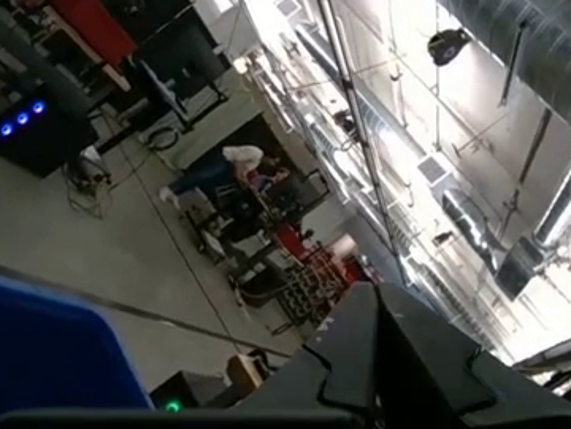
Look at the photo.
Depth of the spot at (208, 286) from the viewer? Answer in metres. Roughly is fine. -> 5.06 m
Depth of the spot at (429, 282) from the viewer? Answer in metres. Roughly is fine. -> 5.66 m
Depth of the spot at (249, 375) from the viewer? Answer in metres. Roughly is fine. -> 1.84 m
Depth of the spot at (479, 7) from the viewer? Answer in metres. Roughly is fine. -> 2.64 m
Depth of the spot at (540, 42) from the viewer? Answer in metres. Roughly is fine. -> 2.37 m
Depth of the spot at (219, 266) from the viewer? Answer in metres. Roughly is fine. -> 5.70 m
